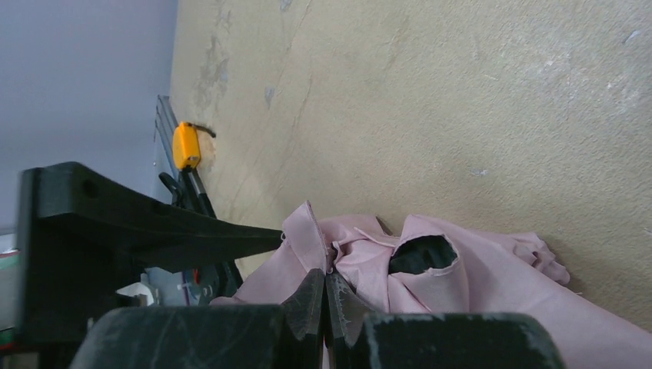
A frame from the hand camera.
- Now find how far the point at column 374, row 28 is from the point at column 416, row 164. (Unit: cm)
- 8 cm.
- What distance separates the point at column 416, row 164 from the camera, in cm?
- 16 cm.
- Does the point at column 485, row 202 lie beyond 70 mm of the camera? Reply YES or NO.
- YES.
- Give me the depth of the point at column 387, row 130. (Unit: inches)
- 7 in.
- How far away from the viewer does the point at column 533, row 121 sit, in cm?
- 12 cm.
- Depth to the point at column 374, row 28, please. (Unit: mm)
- 173 mm.
